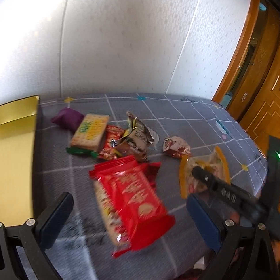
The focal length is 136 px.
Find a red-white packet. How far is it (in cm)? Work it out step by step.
Position in the image: (176, 146)
Edge pixels: (176, 136), (176, 158)
Size in the image = 158 - 136 = 22 px
Actual size ~ 4.3 cm
Distance from the camera = focal length * actual size / size in the image = 136 * 4.3 / 22 = 26.6 cm
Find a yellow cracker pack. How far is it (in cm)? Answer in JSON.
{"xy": [89, 131], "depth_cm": 23.1}
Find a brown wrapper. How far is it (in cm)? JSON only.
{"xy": [135, 140], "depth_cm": 21.8}
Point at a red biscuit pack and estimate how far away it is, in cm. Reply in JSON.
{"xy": [133, 197], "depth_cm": 14.8}
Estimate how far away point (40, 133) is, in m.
0.226
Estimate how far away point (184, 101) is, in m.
0.444
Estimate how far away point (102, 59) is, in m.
0.310
